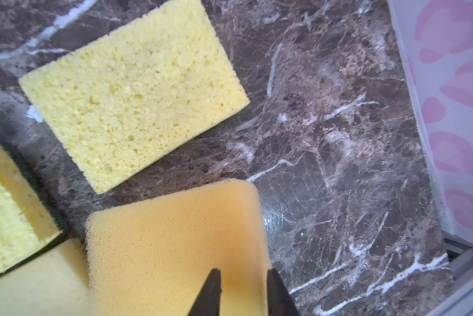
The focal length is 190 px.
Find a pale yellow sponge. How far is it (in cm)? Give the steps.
Location: (131, 94)
Edge pixels: (57, 137), (224, 51)
Size in pixels = √((224 - 57)² + (137 - 51)²) = 188 px
Actual size ≈ 12.2 cm
Depth = focal length · actual size / size in pixels = 190 · 12.2 / 188 = 12.3 cm
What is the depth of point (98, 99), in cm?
12.4
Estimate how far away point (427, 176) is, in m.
0.209
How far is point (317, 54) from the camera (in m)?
0.166
